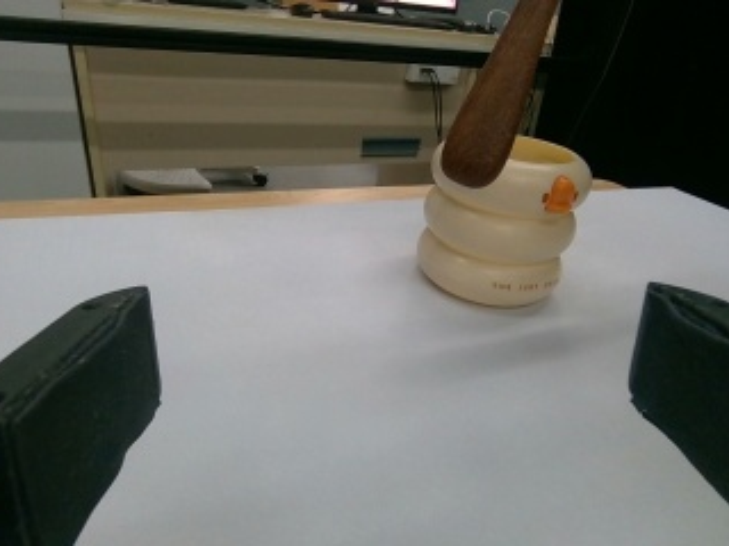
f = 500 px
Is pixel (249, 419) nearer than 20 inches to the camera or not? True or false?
True

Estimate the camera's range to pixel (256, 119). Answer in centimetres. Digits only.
142.7

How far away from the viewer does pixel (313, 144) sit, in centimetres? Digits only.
154.1

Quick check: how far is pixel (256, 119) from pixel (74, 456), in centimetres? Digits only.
147.1

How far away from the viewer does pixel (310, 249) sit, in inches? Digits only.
15.2

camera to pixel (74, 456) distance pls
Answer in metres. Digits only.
0.062

